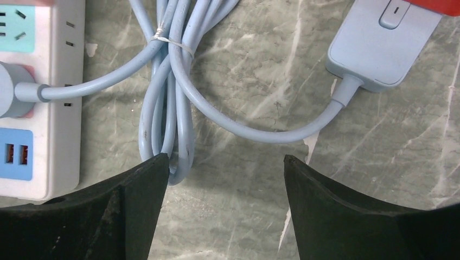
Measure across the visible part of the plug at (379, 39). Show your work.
True span ≈ 4.4 cm
Opposite edges: (344, 20), (415, 59)
Span in pixels = √((415 - 344)² + (59 - 20)²) = 81 px
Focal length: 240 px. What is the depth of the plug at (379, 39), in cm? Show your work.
Distance = focal length × true span / span in pixels = 240 × 4.4 / 81 = 13.0 cm
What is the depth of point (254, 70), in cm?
16.8
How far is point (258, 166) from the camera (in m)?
0.172
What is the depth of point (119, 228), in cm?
8.8
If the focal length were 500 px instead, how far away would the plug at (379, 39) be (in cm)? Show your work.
Distance = focal length × true span / span in pixels = 500 × 4.4 / 81 = 27.2 cm
